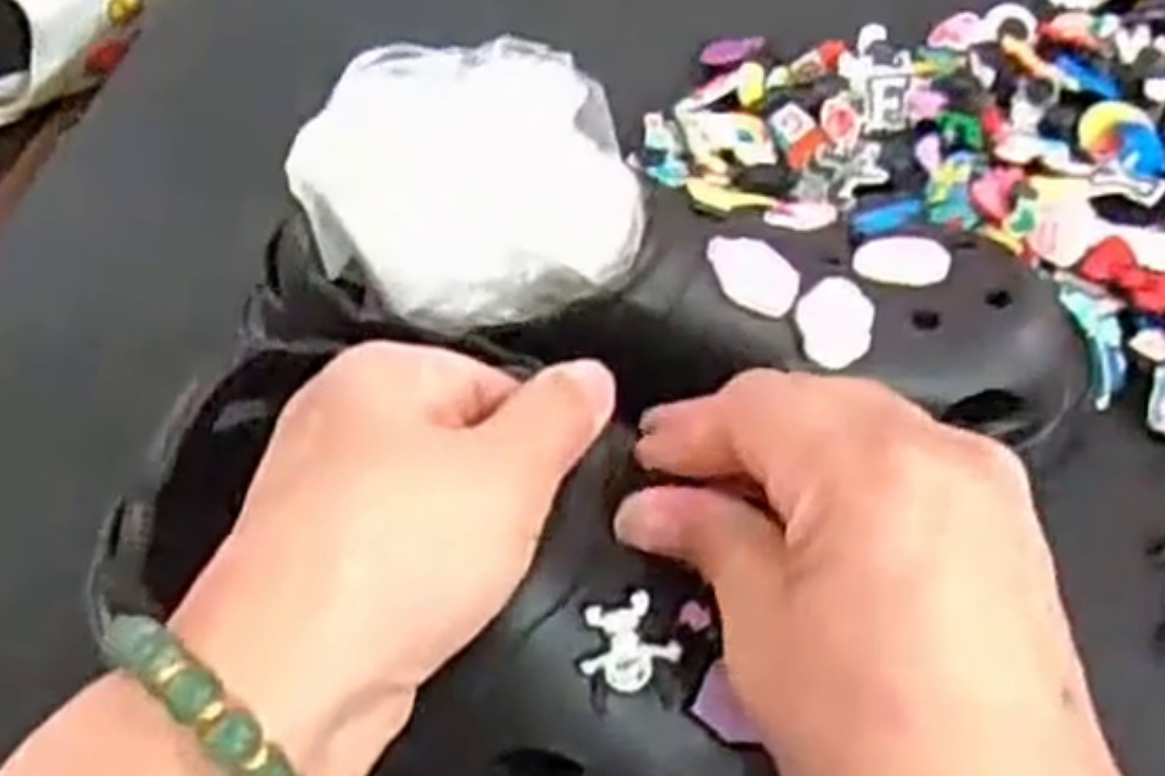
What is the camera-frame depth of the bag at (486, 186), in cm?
38.5
